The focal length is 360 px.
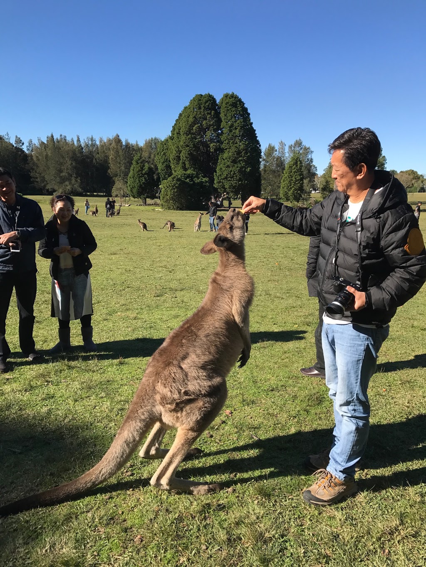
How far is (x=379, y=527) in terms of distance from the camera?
7.98 ft

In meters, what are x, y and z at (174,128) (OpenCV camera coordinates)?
(-5.43, -21.71, 50.34)

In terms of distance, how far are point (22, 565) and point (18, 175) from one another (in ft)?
242

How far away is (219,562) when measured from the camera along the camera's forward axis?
2.20 m

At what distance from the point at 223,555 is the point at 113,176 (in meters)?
71.0

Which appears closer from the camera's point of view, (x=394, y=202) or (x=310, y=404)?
(x=394, y=202)

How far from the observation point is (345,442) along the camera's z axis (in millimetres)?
2535

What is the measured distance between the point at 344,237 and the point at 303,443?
206 centimetres

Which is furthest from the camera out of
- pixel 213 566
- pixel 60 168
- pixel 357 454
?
pixel 60 168

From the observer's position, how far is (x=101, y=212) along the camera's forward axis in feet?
127

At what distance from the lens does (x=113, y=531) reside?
241cm

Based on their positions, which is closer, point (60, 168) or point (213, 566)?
point (213, 566)

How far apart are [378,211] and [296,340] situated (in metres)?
4.10

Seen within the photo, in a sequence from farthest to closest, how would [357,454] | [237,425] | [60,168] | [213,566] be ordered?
[60,168] > [237,425] > [357,454] > [213,566]

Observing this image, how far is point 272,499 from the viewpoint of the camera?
2.71 meters

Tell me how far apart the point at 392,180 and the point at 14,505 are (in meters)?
3.20

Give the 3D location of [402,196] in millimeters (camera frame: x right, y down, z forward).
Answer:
(1200, -553, 2285)

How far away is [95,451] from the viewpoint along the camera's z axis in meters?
3.19

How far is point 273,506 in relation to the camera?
2645 millimetres

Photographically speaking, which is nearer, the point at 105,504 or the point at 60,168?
the point at 105,504

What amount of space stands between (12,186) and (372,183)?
415 centimetres

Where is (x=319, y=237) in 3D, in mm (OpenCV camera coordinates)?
(1246, -536, 4230)

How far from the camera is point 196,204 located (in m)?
43.2
